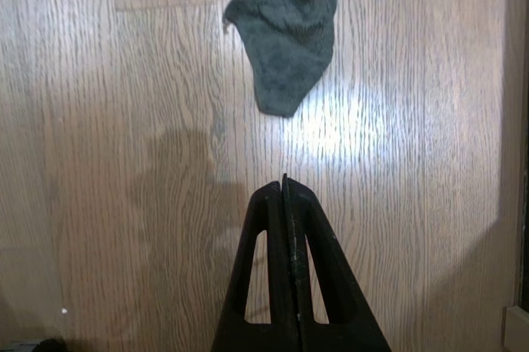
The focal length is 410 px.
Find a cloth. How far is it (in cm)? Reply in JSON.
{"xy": [285, 44], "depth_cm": 48.9}
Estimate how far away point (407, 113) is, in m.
0.516
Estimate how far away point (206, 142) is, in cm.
52.9
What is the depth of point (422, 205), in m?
0.532
